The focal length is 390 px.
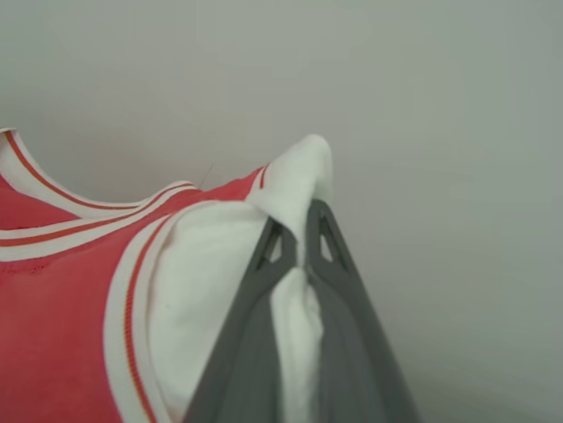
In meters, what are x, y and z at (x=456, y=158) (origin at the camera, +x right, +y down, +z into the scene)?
(0.124, -0.038, 0.268)

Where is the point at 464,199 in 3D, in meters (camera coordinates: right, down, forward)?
(0.137, -0.009, 0.284)

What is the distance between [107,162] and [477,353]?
0.40 metres

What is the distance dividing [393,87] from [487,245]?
0.15 m

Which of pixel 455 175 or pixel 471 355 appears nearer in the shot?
pixel 455 175

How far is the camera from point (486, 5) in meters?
0.21

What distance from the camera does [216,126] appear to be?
1.003 ft

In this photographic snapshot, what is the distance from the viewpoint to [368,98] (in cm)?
26.1

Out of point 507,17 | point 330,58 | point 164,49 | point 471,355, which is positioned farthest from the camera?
point 471,355

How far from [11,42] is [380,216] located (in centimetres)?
33.7

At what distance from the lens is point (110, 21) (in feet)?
0.92

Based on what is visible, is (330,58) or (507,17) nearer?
(507,17)

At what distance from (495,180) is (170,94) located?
0.25m

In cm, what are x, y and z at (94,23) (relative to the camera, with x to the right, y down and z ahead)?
(-14.1, -14.1, 28.4)

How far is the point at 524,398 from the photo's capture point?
39.3 centimetres

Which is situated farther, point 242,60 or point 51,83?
point 51,83

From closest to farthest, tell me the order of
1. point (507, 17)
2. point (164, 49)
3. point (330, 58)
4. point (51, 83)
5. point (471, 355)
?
point (507, 17), point (330, 58), point (164, 49), point (51, 83), point (471, 355)

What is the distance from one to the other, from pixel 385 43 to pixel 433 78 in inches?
1.52

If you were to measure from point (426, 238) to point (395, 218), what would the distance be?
31 millimetres

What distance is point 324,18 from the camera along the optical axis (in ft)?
0.78

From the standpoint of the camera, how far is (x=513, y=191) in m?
0.27

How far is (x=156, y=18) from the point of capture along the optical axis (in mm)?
269

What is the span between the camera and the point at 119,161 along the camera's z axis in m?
0.36
